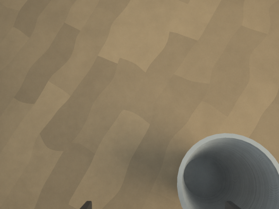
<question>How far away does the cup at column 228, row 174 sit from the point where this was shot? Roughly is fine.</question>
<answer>0.22 m from the camera.</answer>
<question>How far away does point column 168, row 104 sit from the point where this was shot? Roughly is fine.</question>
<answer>0.27 m from the camera.</answer>
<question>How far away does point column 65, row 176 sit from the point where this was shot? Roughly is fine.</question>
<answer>0.26 m from the camera.</answer>
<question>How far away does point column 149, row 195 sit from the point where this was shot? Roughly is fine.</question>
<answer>0.24 m from the camera.</answer>
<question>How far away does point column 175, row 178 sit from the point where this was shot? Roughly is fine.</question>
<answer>0.24 m from the camera.</answer>
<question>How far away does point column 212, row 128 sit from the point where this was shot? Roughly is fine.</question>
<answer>0.25 m from the camera.</answer>
